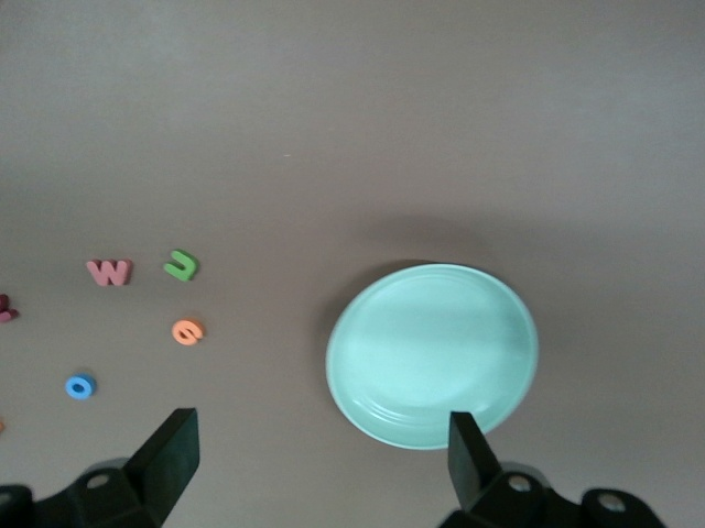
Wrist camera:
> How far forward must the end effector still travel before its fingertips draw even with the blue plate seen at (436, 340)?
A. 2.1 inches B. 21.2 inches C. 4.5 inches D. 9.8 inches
D
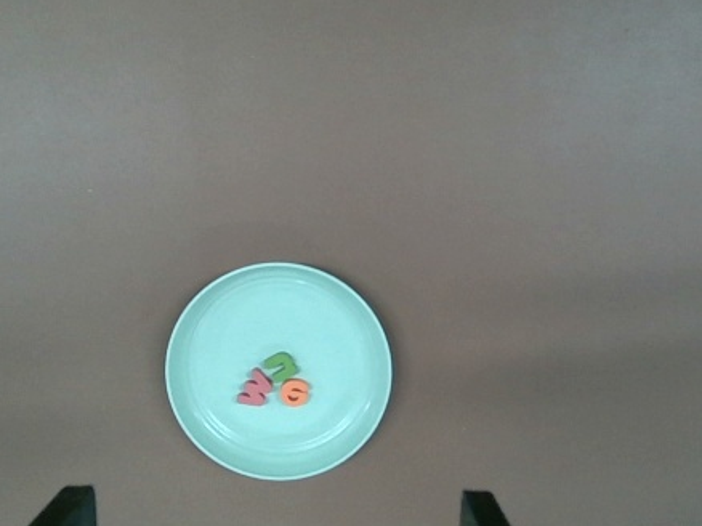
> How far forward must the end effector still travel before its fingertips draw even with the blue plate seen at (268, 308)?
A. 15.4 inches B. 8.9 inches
A
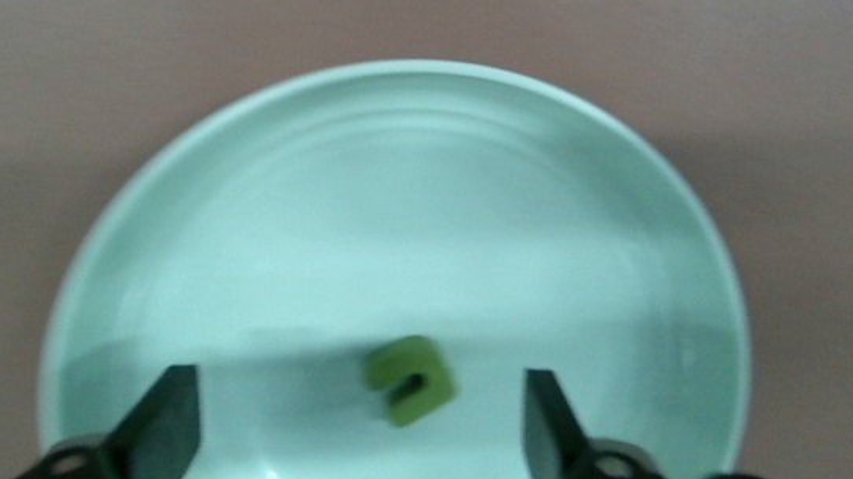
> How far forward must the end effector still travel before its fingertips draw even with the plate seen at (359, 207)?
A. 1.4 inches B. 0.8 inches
B
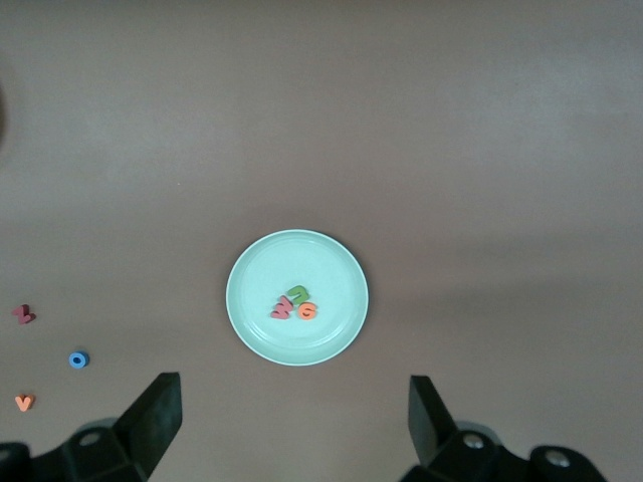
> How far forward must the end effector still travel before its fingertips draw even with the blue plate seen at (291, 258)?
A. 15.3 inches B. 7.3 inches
A
